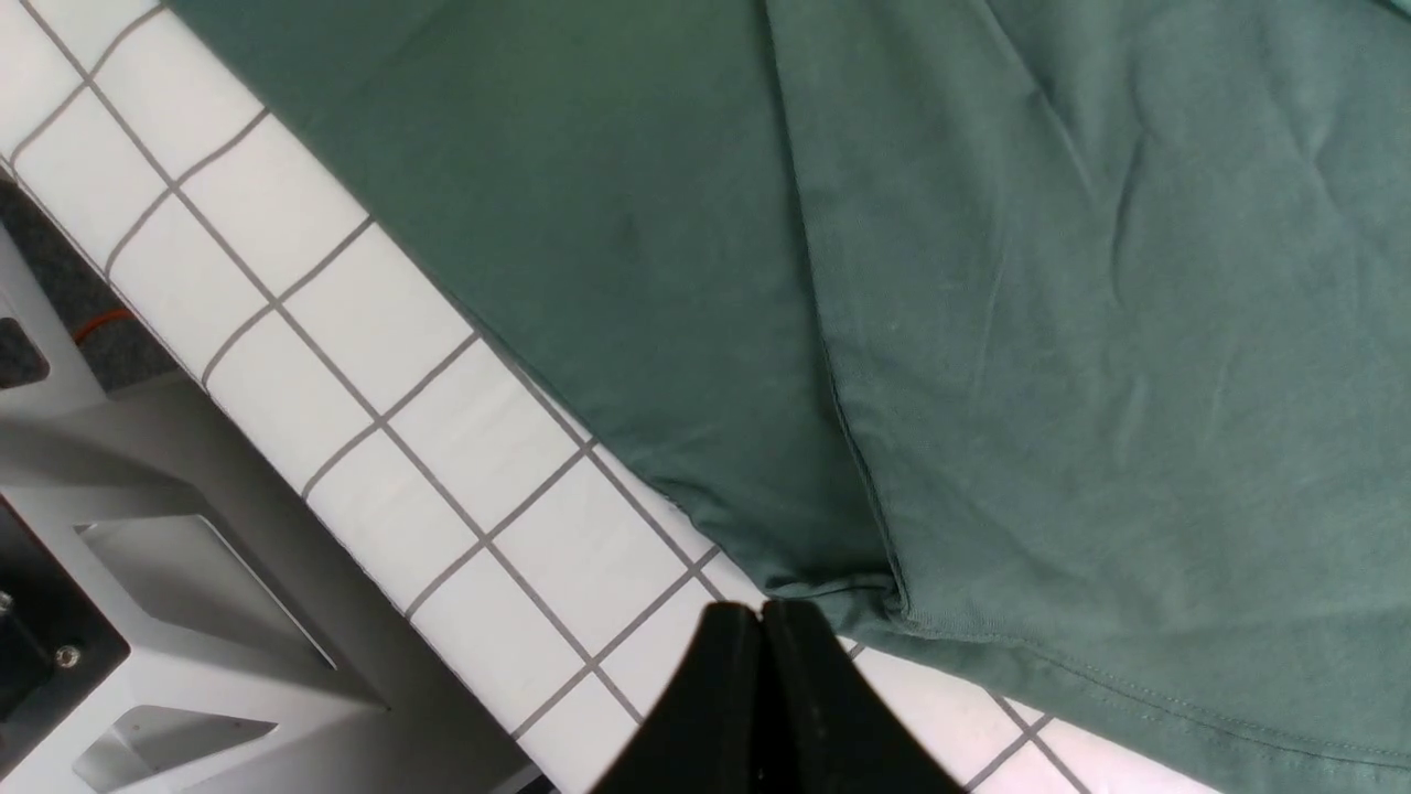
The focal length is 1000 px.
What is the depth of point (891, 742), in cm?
8.3
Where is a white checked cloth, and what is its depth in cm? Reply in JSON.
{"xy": [551, 575], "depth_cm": 30.1}
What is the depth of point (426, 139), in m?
0.307
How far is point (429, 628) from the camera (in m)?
0.305
